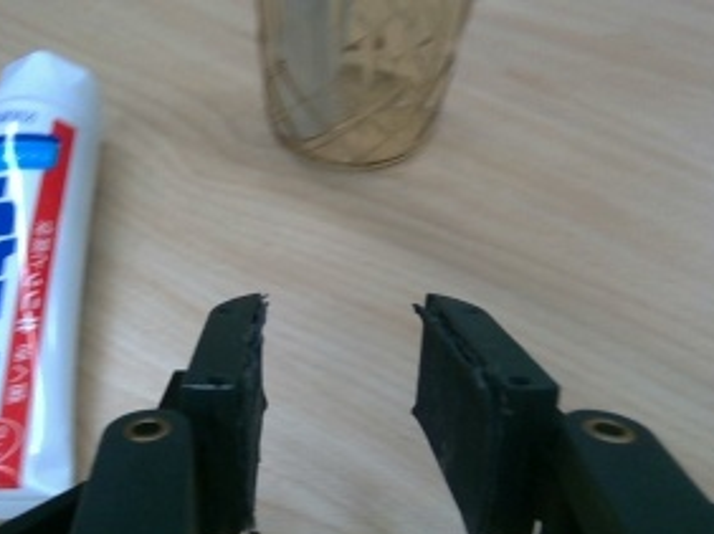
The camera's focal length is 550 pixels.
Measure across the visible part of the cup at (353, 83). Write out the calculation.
Real size ≈ 6.9 cm
Endpoints: (264, 83), (449, 83)
Size in pixels = 449 - 264 = 185 px
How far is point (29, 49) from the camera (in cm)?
26.4
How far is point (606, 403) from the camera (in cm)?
16.1
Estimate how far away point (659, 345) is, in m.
0.172
